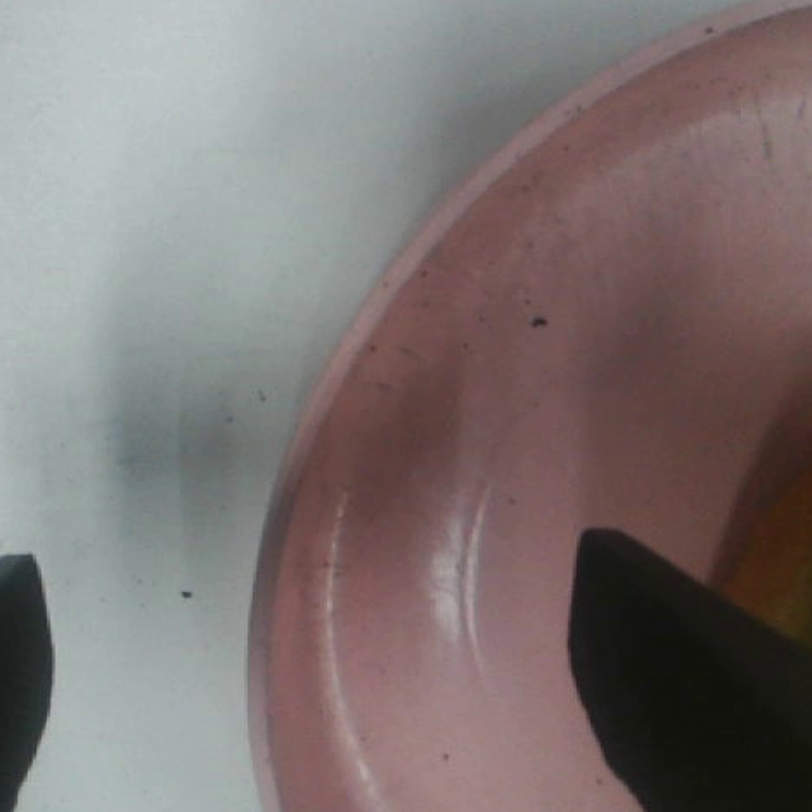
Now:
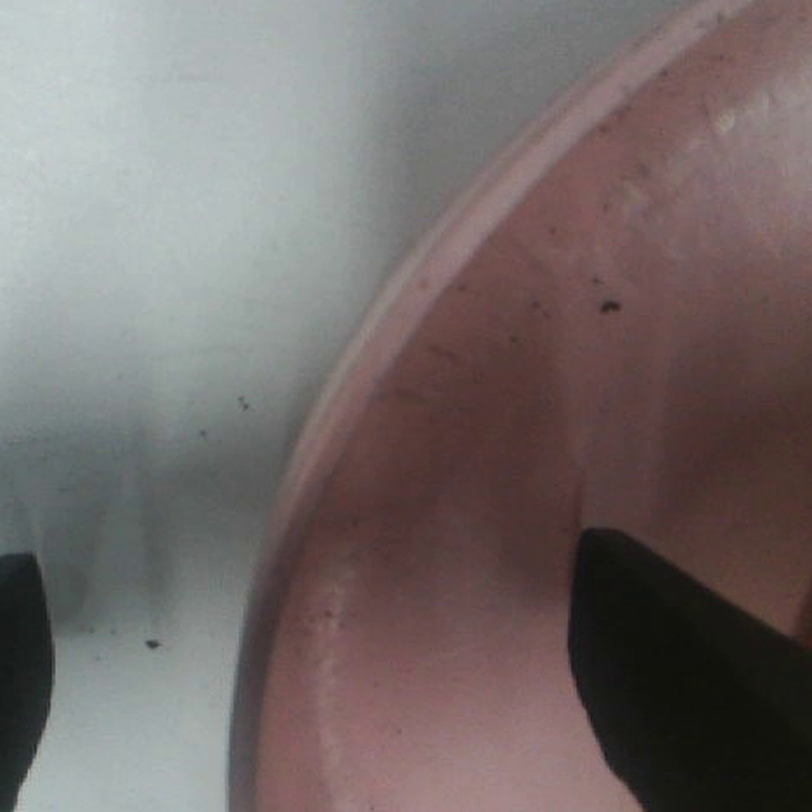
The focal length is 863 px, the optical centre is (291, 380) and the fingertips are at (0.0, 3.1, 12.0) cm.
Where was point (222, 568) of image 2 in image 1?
[240, 528]
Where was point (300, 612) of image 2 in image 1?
[302, 562]
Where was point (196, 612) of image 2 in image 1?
[219, 566]
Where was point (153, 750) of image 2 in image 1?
[185, 689]
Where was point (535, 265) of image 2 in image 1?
[476, 284]
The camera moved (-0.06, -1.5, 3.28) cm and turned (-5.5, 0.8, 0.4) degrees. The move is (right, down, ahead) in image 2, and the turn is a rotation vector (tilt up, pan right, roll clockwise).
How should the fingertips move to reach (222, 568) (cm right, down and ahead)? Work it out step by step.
Match in image 1: (240, 528)
Lens distortion: small
Without the rotation = (240, 528) rotated by (5.5, -0.8, -0.4) degrees = (229, 444)
Disparity in y = 444 - 568 = -124 px
Pixels from centre = 444 - 380 = 64 px
Depth = (focal length × move down - pixels from centre × move ahead) / disparity = (863 × (-1.5) - 64 × 3.28) / (-124) = (-1294.5 - 209.92) / (-124) = -1504.42 / (-124) = 12.1 cm
Right of the camera = (x - centre x) × depth / focal length = (222 - 291) × 12.1 / 863 = -1.0 cm
Down from the camera = (y - centre y) × depth / focal length = (568 - 380) × 12.1 / 863 = 2.6 cm
Offset = (right, down, depth) - fingertips = (-1.0, 2.6, 12.1) - (0.0, 3.1, 12.0) = (-1.0, -0.5, 0.1) cm
Would the fingertips close on that exact spot? yes
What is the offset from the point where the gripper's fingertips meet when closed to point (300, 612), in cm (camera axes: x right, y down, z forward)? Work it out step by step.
Match in image 1: (302, 562)
Lens distortion: small
Without the rotation = (302, 562) rotated by (5.5, -0.8, -0.4) degrees = (291, 477)
Disparity in y = 477 - 612 = -135 px
Pixels from centre = 477 - 380 = 97 px
Depth = (focal length × move down - pixels from centre × move ahead) / disparity = (863 × (-1.5) - 97 × 3.28) / (-135) = (-1294.5 - 318.16) / (-135) = -1612.66 / (-135) = 11.9 cm
Right of the camera = (x - centre x) × depth / focal length = (300 - 291) × 11.9 / 863 = 0.1 cm
Down from the camera = (y - centre y) × depth / focal length = (612 - 380) × 11.9 / 863 = 3.2 cm
Offset = (right, down, depth) - fingertips = (0.1, 3.2, 11.9) - (0.0, 3.1, 12.0) = (0.1, 0.1, -0.1) cm
Would the fingertips close on that exact spot? yes
